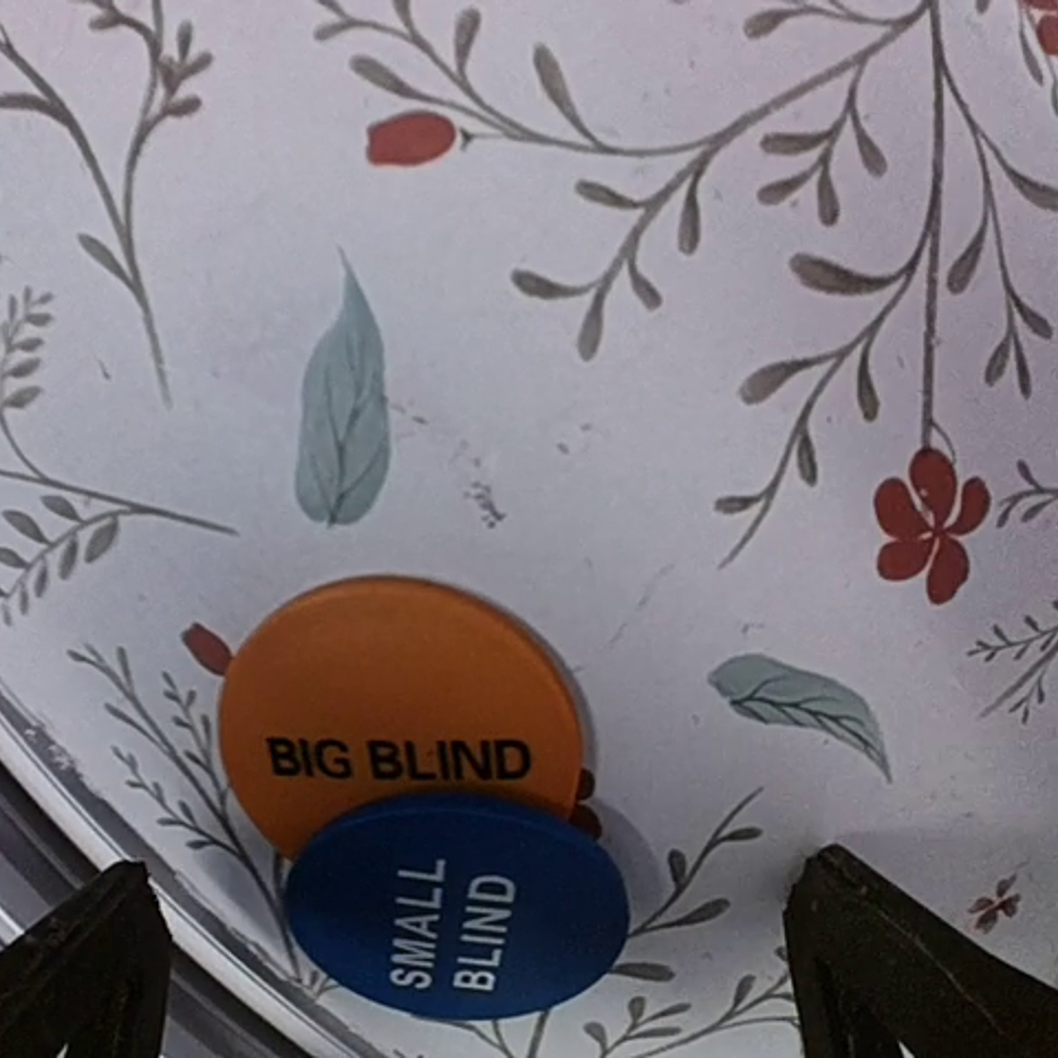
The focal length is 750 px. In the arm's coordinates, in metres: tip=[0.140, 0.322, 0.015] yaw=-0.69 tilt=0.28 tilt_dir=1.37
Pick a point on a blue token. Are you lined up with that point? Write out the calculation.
Blue token: at (444, 904)
Where the gripper would land: (478, 909)
Gap right in the picture ≈ -0.005 m
Gap up in the picture ≈ 0.001 m
Picture right, in the arm's axes = (cos(yaw), sin(yaw)) = (cos(-0.69), sin(-0.69)) = (0.771, -0.637)
Picture up, in the arm's axes = (-sin(yaw), cos(yaw)) = (0.637, 0.771)
Move = gap right * picture right + gap up * picture up = -0.005 * (0.771, -0.637) + 0.001 * (0.637, 0.771) = (-0.003, 0.004) m
Goal = tip + move = (0.140, 0.322) + (-0.003, 0.004) = (0.137, 0.326) m
Length of the move = sqrt((-0.003)^2 + 0.004^2) = 0.005 m
Lined up (within 0.02 m)? 0.005 < 0.02, so yes
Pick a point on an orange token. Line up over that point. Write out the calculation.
Orange token: at (380, 688)
Where the gripper would land: (478, 909)
Gap right in the picture ≈ -0.012 m
Gap up in the picture ≈ 0.032 m
Picture right, in the arm's axes = (cos(yaw), sin(yaw)) = (cos(-0.69), sin(-0.69)) = (0.771, -0.637)
Picture up, in the arm's axes = (-sin(yaw), cos(yaw)) = (0.637, 0.771)
Move = gap right * picture right + gap up * picture up = -0.012 * (0.771, -0.637) + 0.032 * (0.637, 0.771) = (0.011, 0.032) m
Goal = tip + move = (0.140, 0.322) + (0.011, 0.032) = (0.151, 0.354) m
Length of the move = sqrt(0.011^2 + 0.032^2) = 0.034 m
Lined up before the move (within 0.02 m)? 0.034 >= 0.02, so no
